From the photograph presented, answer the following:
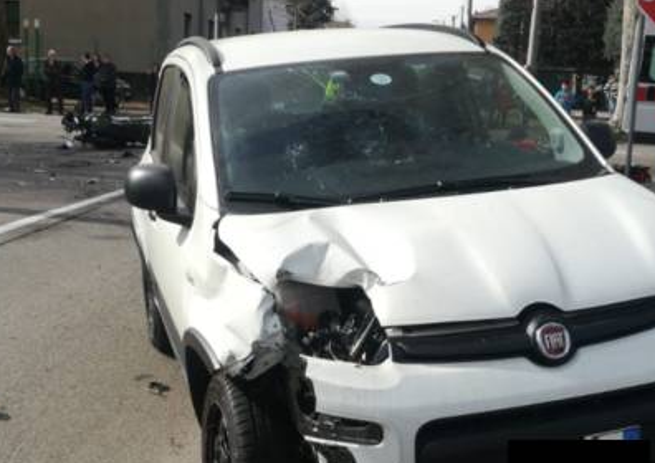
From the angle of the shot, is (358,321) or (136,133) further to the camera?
(136,133)

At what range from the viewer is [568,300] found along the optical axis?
310 centimetres

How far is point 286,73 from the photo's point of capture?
463 cm

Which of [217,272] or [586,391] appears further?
[217,272]

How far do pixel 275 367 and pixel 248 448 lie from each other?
0.93ft

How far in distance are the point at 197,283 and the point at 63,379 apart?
215 centimetres

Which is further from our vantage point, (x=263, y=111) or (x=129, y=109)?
(x=129, y=109)

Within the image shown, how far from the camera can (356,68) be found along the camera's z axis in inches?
184

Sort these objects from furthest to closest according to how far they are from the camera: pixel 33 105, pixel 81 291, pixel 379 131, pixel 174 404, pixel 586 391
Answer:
1. pixel 33 105
2. pixel 81 291
3. pixel 174 404
4. pixel 379 131
5. pixel 586 391

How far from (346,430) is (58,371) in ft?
10.9

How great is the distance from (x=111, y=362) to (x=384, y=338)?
3.32 m

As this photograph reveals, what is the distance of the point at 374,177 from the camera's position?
4.06 m

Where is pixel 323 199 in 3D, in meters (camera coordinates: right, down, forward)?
(-0.02, -0.13, 3.88)

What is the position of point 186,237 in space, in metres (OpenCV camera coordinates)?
(-0.59, 0.03, 4.16)

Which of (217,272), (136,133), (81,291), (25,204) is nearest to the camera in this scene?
(217,272)

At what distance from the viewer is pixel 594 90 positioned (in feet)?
137

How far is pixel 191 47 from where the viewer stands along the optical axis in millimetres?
5284

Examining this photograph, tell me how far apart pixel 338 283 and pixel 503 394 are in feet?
2.07

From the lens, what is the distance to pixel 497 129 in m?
4.48

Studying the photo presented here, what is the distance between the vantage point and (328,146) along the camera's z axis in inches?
167

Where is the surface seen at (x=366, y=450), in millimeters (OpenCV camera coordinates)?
(114, 641, 2877)

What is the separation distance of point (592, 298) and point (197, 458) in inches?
86.8

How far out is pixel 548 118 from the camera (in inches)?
183
